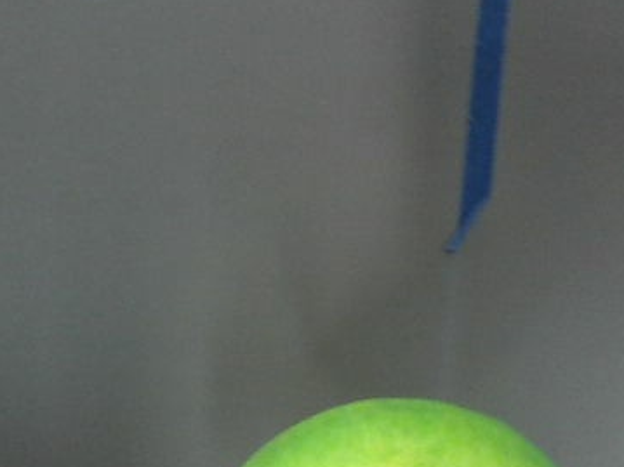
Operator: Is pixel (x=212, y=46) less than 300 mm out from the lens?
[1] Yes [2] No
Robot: 1
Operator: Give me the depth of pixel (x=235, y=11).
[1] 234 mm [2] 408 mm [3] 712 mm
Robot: 1
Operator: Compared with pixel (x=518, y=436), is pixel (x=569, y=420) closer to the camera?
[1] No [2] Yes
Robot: 1
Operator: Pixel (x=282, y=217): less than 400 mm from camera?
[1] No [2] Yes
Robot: 2
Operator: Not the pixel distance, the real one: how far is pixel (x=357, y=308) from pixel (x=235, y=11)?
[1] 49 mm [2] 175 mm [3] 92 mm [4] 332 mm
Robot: 3
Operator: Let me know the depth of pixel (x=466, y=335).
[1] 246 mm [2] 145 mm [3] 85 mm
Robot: 1
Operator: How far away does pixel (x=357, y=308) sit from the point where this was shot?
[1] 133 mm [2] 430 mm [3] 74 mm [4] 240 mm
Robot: 4
